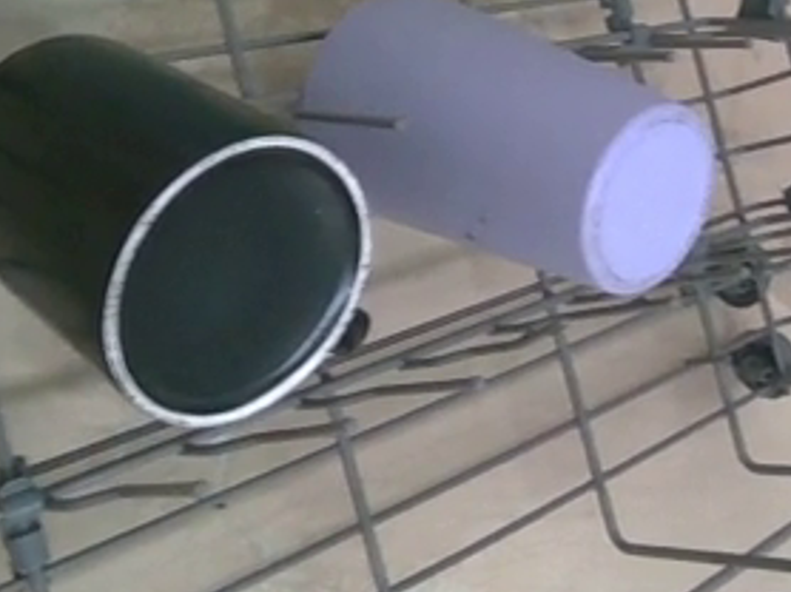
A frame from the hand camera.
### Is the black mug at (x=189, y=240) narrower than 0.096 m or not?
yep

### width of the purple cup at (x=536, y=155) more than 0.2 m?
nope

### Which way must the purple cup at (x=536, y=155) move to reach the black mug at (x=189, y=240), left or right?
left

